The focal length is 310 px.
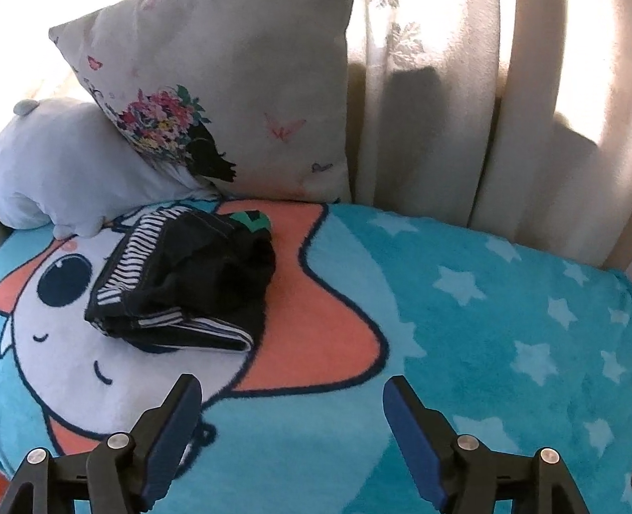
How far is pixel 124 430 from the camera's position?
17.1cm

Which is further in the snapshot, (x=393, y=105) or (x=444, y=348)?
(x=393, y=105)

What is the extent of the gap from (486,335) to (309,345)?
0.561 feet

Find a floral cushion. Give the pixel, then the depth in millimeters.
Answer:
(235, 81), 239 millimeters

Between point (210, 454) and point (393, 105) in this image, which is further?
point (393, 105)

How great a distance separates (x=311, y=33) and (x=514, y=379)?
0.342 metres

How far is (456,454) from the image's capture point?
0.063 m

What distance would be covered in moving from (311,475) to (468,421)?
0.418 ft

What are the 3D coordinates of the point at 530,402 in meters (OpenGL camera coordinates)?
(0.195, -0.119, -0.201)

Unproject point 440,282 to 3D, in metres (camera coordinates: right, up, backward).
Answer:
(0.131, -0.024, -0.304)

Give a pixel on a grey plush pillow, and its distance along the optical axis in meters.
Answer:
(80,161), 0.306 meters

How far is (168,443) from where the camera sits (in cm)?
6.9

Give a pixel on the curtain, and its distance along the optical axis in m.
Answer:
(472, 76), 0.261 m

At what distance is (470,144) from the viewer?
320 millimetres

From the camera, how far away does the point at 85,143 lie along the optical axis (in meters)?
0.303

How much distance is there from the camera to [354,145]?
35.7cm

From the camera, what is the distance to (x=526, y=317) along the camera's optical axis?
10.78 inches

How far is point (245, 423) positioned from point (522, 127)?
0.416m

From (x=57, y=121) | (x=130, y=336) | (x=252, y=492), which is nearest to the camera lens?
(x=252, y=492)

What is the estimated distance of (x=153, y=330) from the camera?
0.227 m
